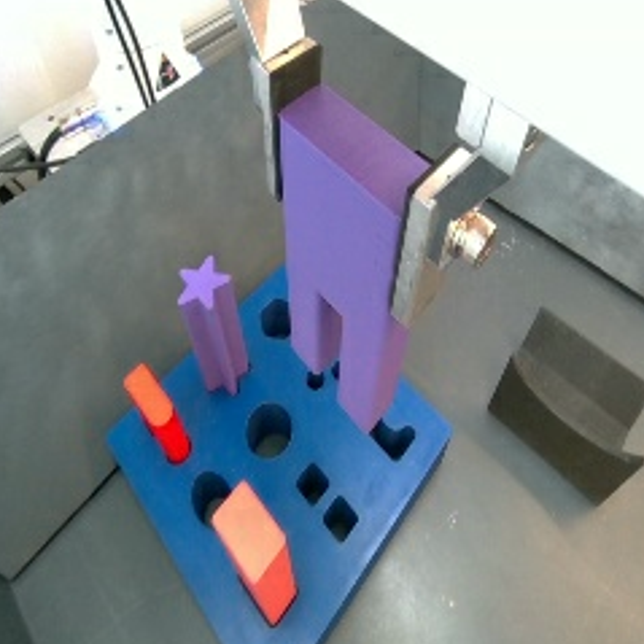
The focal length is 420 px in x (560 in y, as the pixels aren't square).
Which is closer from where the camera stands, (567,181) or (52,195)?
(52,195)

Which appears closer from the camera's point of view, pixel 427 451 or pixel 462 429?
pixel 427 451

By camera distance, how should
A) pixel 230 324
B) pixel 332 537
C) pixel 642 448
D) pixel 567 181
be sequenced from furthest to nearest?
pixel 567 181
pixel 642 448
pixel 230 324
pixel 332 537

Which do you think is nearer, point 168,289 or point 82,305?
point 82,305

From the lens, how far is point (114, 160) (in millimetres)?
414

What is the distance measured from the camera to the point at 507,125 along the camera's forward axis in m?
0.095

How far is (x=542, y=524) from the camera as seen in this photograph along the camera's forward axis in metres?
0.397

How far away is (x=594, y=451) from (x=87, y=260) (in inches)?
19.19

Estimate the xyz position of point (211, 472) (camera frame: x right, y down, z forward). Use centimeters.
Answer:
(-9.8, 10.1, 37.5)

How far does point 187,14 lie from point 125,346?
718 millimetres

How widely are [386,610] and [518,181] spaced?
447 millimetres

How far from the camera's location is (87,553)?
0.390 metres

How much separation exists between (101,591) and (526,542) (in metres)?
0.389

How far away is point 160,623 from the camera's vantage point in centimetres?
36.3

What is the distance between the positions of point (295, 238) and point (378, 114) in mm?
486

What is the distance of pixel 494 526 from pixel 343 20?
0.501 meters

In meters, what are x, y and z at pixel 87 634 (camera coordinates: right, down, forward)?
(-0.201, 0.201, 0.359)

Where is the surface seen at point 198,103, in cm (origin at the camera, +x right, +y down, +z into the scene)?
(-13.6, -18.0, 46.0)

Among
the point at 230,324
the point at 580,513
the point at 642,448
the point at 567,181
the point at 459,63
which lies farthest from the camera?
the point at 567,181

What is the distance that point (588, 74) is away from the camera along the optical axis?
2.44 inches

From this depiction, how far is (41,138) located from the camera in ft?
2.182

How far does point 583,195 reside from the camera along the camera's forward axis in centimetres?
53.7

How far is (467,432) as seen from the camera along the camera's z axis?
44.1 cm
